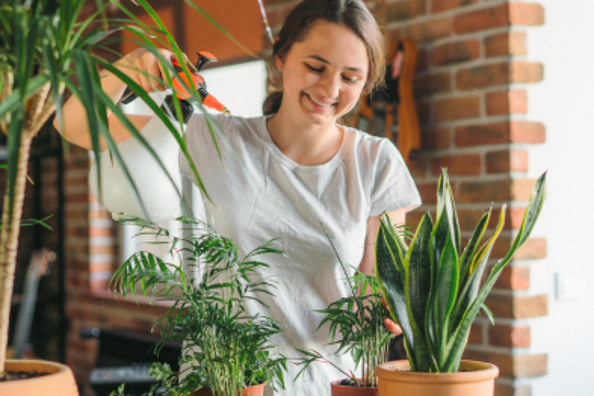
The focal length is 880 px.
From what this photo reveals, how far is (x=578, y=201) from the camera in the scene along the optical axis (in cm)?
236

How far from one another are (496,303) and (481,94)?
1.81ft

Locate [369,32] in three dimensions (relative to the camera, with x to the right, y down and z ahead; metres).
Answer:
(0.13, -0.30, 1.60)

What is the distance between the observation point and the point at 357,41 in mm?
1585

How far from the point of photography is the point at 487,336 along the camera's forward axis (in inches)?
91.7

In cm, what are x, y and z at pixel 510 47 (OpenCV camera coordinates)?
(54, -38, 225)

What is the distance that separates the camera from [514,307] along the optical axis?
7.36ft

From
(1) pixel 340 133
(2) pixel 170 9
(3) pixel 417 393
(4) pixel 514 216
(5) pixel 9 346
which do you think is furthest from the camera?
(5) pixel 9 346

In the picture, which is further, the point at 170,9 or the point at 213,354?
the point at 170,9

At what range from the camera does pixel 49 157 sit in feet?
16.3

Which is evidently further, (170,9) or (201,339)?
(170,9)

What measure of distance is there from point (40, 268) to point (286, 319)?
3.35 meters

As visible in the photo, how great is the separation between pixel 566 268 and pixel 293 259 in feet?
3.48

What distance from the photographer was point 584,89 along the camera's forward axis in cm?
238

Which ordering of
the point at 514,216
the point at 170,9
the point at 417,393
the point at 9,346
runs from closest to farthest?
the point at 417,393 → the point at 514,216 → the point at 170,9 → the point at 9,346

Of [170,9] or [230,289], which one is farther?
[170,9]

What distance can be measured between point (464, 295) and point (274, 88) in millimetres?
896

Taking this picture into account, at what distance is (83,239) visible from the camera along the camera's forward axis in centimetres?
456

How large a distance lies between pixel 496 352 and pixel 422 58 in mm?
857

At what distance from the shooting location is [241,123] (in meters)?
1.70

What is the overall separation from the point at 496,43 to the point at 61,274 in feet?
10.4

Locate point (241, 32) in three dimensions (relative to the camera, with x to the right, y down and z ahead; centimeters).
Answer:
(-23, -67, 359)

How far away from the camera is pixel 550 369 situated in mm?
2306
